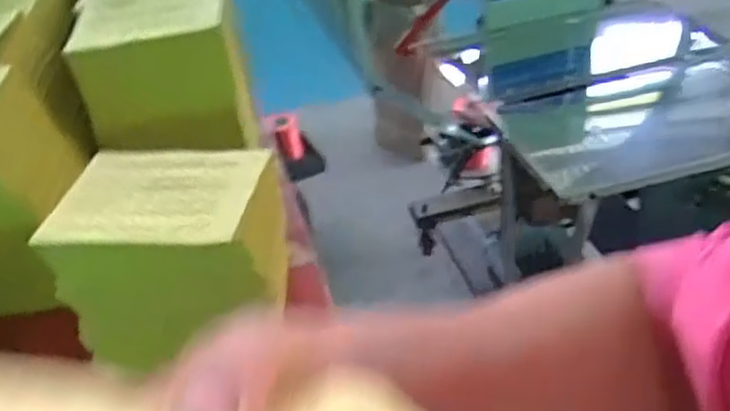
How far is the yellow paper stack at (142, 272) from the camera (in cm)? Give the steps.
Edges: (29, 243), (287, 243)
Actual size ≈ 22.1 cm
Size in pixels = 287 - 29 = 258 px
Focal length ≈ 670 px
Depth = focal length · actual size / size in pixels = 670 · 22.1 / 258 = 57.4 cm
